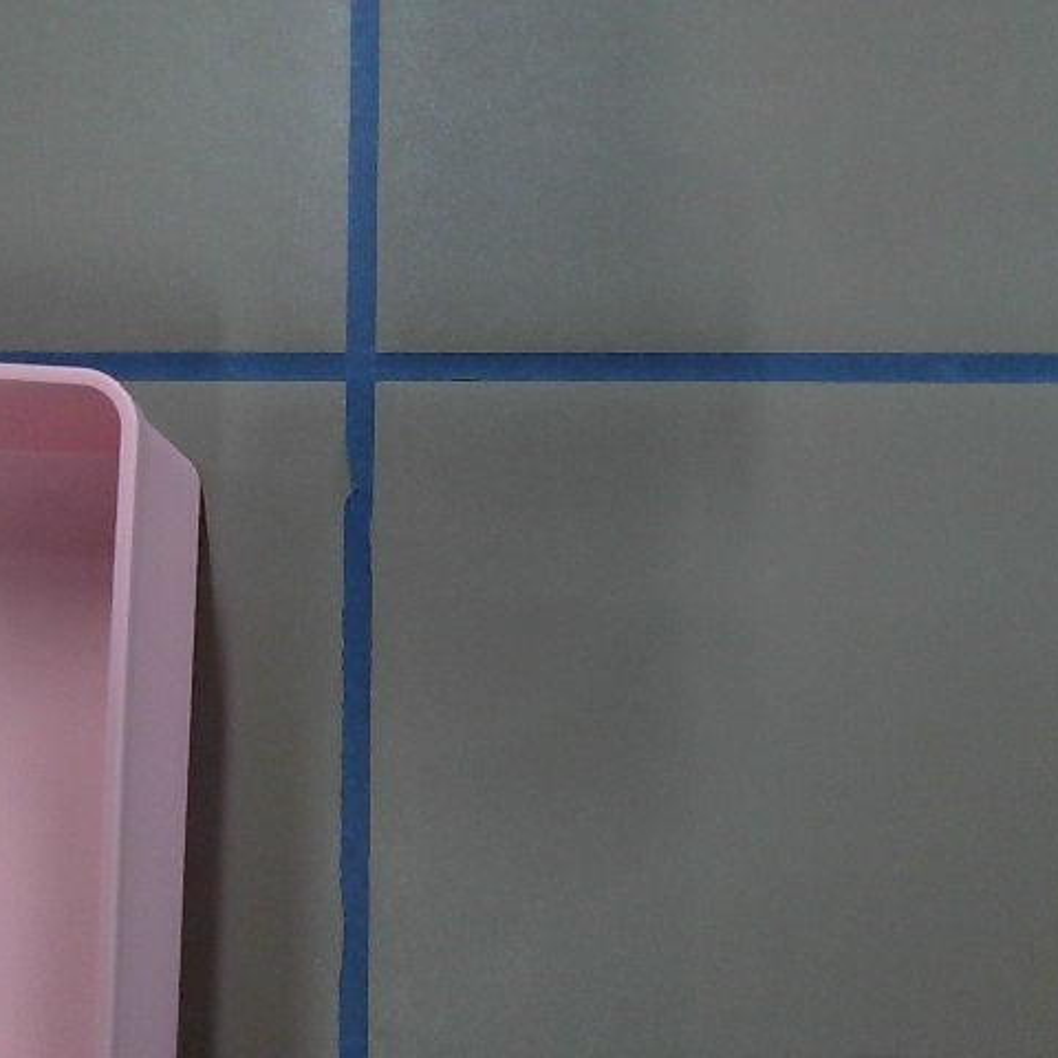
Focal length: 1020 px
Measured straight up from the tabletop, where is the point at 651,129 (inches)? 0.0 in.
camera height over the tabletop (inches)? 13.9 in.
